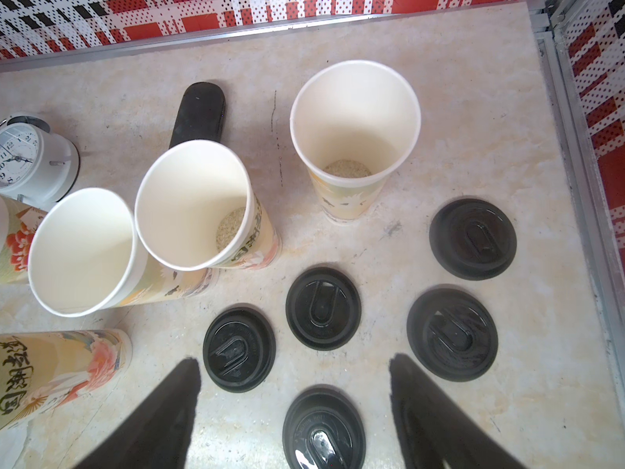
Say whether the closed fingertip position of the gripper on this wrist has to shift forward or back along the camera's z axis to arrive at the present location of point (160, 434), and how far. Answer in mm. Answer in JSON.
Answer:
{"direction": "back", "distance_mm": 27}

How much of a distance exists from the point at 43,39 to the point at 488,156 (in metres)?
0.797

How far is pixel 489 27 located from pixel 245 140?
15.00 inches

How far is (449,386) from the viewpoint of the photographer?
0.301 metres

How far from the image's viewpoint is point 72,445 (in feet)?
1.015

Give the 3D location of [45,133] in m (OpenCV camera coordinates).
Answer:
(-0.403, -0.141, 0.359)

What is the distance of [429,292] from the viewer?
0.319 m

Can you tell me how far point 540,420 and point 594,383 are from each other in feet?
0.217

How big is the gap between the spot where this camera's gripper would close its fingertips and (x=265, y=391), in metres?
0.254

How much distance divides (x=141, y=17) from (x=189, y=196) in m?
0.445

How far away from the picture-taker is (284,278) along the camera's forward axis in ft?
1.105

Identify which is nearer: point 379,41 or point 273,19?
point 379,41

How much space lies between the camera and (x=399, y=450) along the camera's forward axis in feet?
0.959

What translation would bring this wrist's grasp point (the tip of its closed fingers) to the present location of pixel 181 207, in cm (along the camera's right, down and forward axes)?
(-10.7, -7.1, 12.3)

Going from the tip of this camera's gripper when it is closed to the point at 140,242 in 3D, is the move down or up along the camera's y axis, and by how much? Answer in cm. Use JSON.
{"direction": "up", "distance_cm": 4.4}

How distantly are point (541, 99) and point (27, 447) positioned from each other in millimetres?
785

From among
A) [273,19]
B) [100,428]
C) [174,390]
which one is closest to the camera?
[174,390]

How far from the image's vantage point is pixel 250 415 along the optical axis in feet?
1.006

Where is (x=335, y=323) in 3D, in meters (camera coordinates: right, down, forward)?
(0.025, 0.095, 0.307)

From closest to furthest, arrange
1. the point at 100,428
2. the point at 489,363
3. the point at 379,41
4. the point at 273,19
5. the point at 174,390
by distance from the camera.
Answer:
the point at 174,390 → the point at 489,363 → the point at 100,428 → the point at 379,41 → the point at 273,19

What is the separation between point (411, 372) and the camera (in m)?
0.086

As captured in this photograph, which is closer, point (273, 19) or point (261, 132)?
point (261, 132)

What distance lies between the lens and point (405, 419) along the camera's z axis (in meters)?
0.088

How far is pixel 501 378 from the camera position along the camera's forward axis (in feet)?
0.983

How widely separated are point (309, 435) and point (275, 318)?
119 millimetres

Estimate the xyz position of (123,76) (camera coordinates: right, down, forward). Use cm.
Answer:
(-33.0, -25.6, 42.6)

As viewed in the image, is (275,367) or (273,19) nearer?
(275,367)
